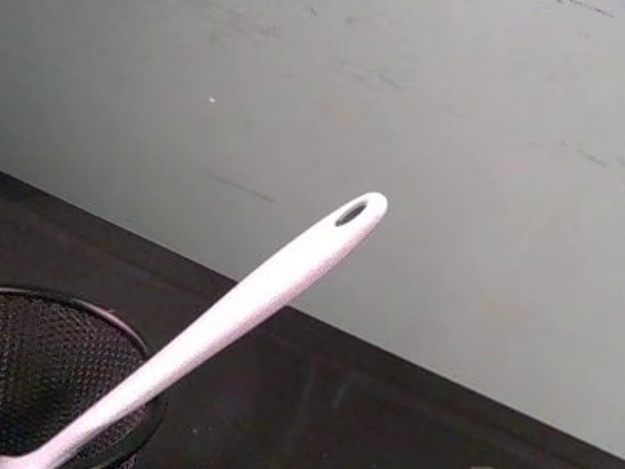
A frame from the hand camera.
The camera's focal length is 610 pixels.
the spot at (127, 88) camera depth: 78.0 cm
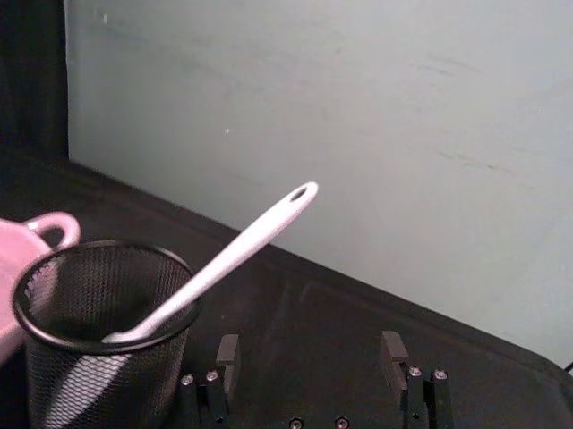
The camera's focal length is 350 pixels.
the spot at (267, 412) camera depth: 27.3 cm
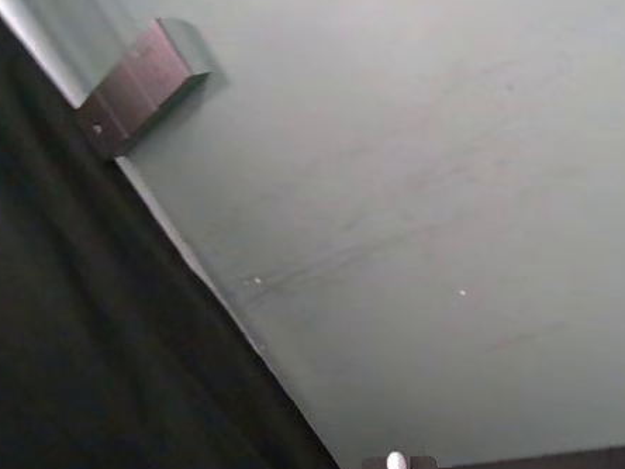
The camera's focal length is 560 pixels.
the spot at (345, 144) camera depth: 75.2 cm
